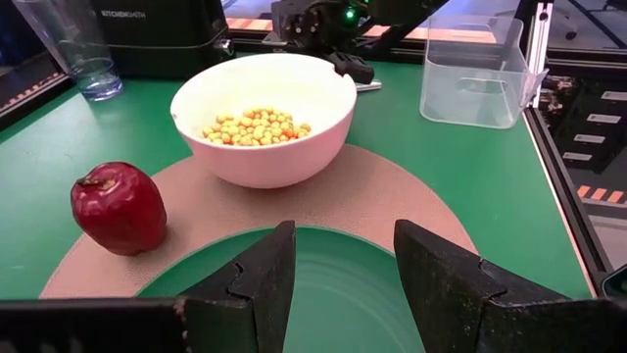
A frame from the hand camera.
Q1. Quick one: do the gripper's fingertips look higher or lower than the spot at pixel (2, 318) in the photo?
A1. In the photo, the gripper's fingertips appear higher than the spot at pixel (2, 318).

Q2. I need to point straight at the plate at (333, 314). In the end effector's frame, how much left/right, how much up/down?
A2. It's 2 mm to the right and 120 mm down in the gripper's frame.

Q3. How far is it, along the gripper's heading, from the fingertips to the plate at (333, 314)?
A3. The plate at (333, 314): 92 mm.

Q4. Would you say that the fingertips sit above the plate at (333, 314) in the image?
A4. Yes.

